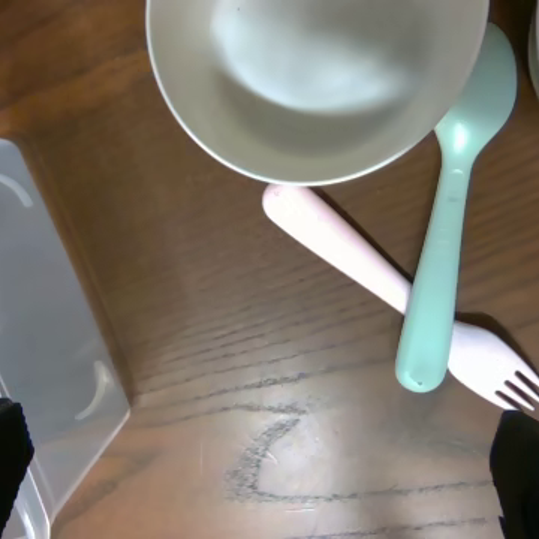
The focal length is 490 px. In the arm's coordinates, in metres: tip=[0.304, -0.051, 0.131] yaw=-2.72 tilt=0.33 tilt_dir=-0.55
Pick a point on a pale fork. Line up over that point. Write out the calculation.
Pale fork: pixel (336, 246)
Going straight down, the gripper lands at: (310, 294)
Error right in the picture ≈ 0.011 m
Error up in the picture ≈ 0.024 m
Picture right, in the arm's axes = (cos(yaw), sin(yaw)) = (cos(-2.72), sin(-2.72)) = (-0.912, -0.409)
Picture up, in the arm's axes = (-sin(yaw), cos(yaw)) = (0.409, -0.912)
Move = error right × picture right + error up × picture up = 0.011 × (-0.912, -0.409) + 0.024 × (0.409, -0.912) = (0.000, -0.026) m
New position = tip + move = (0.304, -0.051) + (0.000, -0.026) = (0.304, -0.077) m
Distance to move = √(0.000² + (-0.026)²) = 0.026 m
Already lined up (within 0.02 m)? 0.026 ≥ 0.02, so no
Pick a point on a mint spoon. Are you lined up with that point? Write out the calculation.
Mint spoon: pixel (448, 225)
Going straight down, the gripper lands at: (310, 294)
Error right in the picture ≈ 0.059 m
Error up in the picture ≈ 0.035 m
Picture right, in the arm's axes = (cos(yaw), sin(yaw)) = (cos(-2.72), sin(-2.72)) = (-0.912, -0.409)
Picture up, in the arm's axes = (-sin(yaw), cos(yaw)) = (0.409, -0.912)
Move = error right × picture right + error up × picture up = 0.059 × (-0.912, -0.409) + 0.035 × (0.409, -0.912) = (-0.039, -0.056) m
New position = tip + move = (0.304, -0.051) + (-0.039, -0.056) = (0.265, -0.107) m
Distance to move = √((-0.039)² + (-0.056)²) = 0.068 m
Lined up (within 0.02 m)? 0.068 ≥ 0.02, so no
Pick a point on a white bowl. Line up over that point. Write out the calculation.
White bowl: pixel (319, 75)
Going straight down, the gripper lands at: (310, 294)
Error right in the picture ≈ 0.001 m
Error up in the picture ≈ 0.099 m
Picture right, in the arm's axes = (cos(yaw), sin(yaw)) = (cos(-2.72), sin(-2.72)) = (-0.912, -0.409)
Picture up, in the arm's axes = (-sin(yaw), cos(yaw)) = (0.409, -0.912)
Move = error right × picture right + error up × picture up = 0.001 × (-0.912, -0.409) + 0.099 × (0.409, -0.912) = (0.040, -0.091) m
New position = tip + move = (0.304, -0.051) + (0.040, -0.091) = (0.344, -0.142) m
Distance to move = √(0.040² + (-0.091)²) = 0.099 m
Already lined up (within 0.02 m)? 0.099 ≥ 0.02, so no
